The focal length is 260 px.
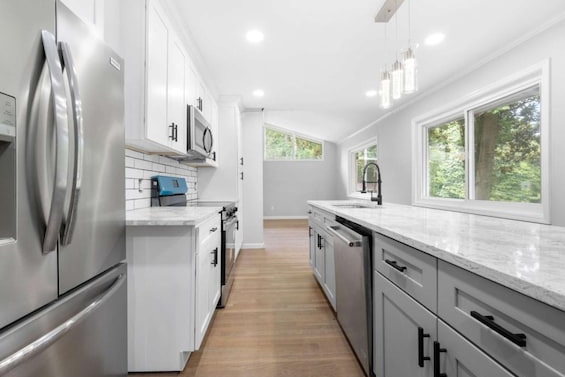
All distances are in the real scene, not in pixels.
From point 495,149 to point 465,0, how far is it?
5.11 ft

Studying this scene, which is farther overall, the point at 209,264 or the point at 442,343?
the point at 209,264

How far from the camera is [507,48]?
236cm

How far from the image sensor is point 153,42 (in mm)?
1636

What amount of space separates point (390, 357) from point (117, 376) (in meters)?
1.19

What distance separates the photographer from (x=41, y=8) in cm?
69

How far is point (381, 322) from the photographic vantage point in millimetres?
1262

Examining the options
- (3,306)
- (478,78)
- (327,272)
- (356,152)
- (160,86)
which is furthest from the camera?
(356,152)

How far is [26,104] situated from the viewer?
0.63m

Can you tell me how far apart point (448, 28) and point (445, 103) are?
1.25m

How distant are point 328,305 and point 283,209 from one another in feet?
19.8

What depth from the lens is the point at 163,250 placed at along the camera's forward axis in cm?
143

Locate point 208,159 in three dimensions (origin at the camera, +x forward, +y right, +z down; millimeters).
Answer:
(3071, -896, -347)

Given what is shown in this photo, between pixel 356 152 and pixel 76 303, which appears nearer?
pixel 76 303

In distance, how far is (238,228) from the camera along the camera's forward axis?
3.90m

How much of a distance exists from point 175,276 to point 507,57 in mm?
3232

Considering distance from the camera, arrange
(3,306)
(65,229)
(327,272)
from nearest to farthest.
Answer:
(3,306) < (65,229) < (327,272)

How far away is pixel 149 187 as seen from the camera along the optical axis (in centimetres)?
214

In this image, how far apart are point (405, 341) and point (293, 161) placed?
7.59 metres

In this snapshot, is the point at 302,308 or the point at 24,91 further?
the point at 302,308

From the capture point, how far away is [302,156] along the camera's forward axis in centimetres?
854

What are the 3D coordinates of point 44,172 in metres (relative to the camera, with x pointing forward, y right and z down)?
(0.67, -0.65, -0.04)

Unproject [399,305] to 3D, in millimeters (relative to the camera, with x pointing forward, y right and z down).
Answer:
(1089, 480, 484)
